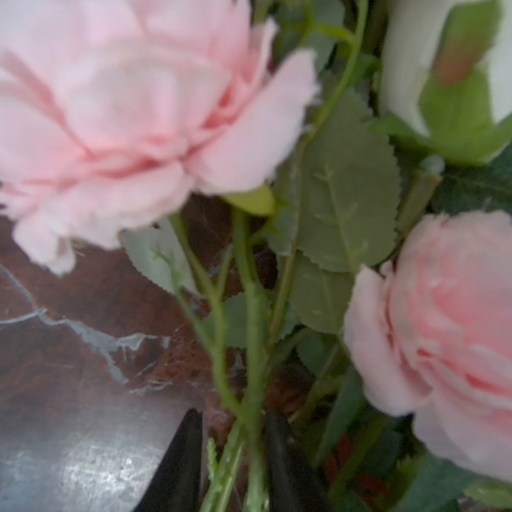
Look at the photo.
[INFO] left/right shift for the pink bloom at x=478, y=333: right: 5 centimetres
